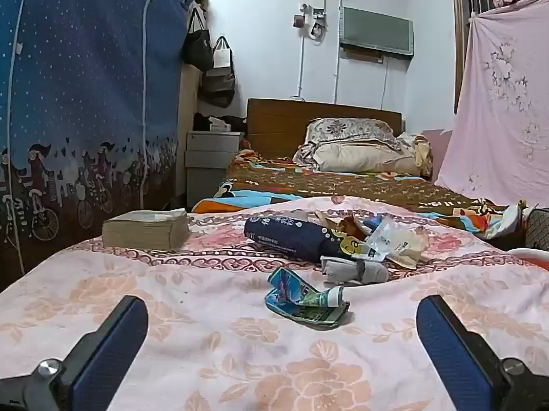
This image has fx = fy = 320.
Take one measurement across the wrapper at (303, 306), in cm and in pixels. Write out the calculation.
Actual span ≈ 3.2 cm
Endpoints: (298, 323), (311, 285)
Apparent span = sqrt((311 - 298)^2 + (323 - 285)^2) = 40 px
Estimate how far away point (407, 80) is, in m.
2.703
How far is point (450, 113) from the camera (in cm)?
200.2
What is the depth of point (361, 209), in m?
0.504
